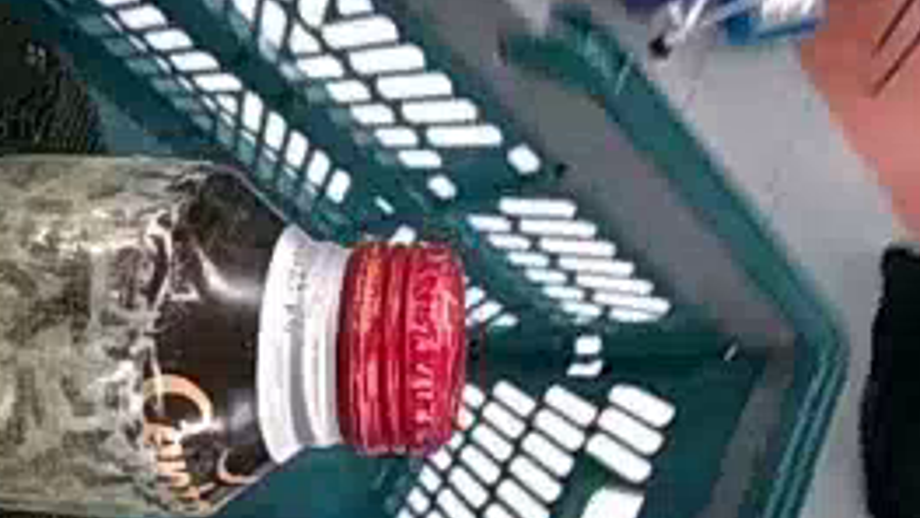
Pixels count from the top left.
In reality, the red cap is 0.9 inches wide.
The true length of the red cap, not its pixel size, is 1.5 inches.
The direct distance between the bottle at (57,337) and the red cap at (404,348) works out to 2.3 inches.
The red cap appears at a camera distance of 5.3 inches.
